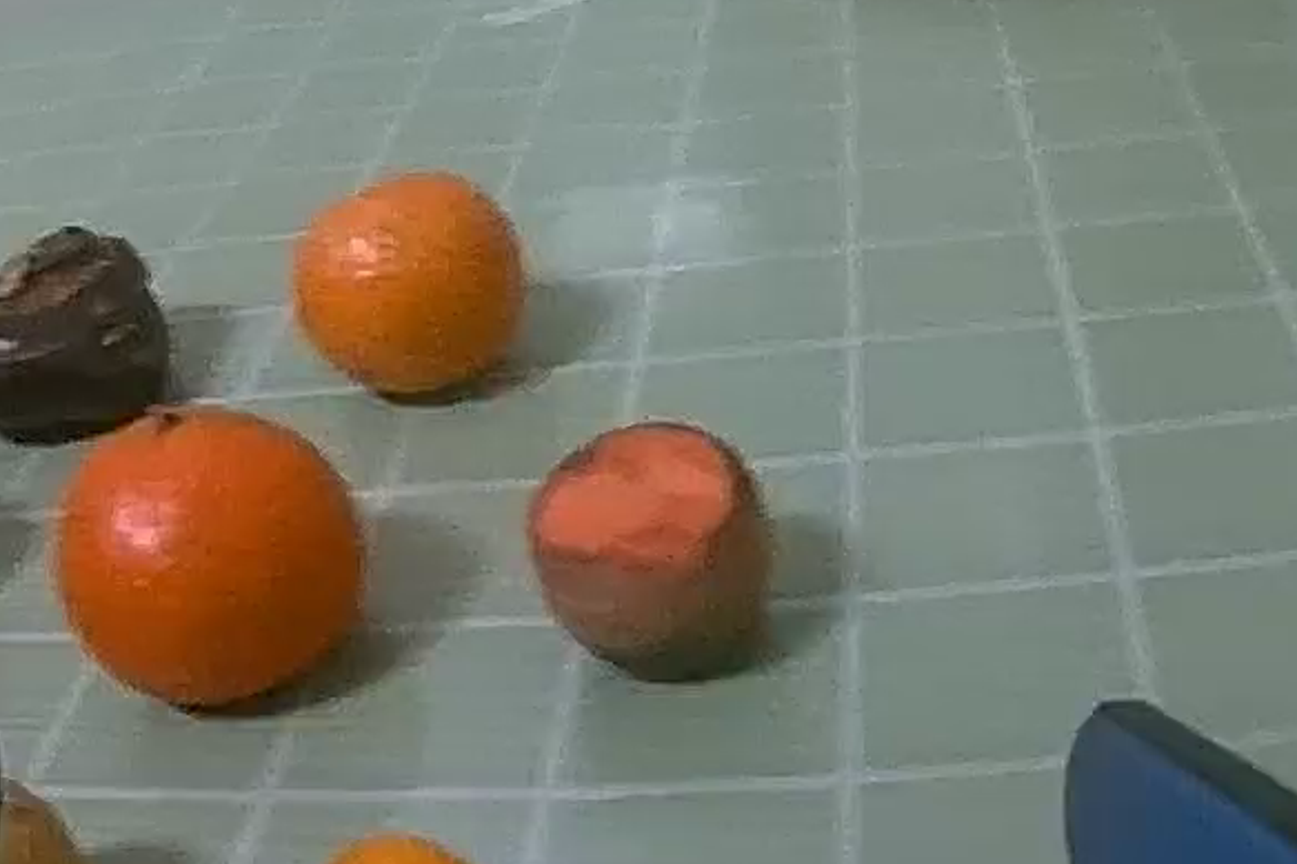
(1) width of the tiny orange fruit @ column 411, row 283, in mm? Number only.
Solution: 38
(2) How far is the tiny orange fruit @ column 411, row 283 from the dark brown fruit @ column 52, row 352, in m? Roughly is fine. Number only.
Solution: 0.07
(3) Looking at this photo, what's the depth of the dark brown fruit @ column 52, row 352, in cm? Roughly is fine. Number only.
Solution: 29
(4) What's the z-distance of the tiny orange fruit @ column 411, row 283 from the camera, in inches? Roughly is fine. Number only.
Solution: 10
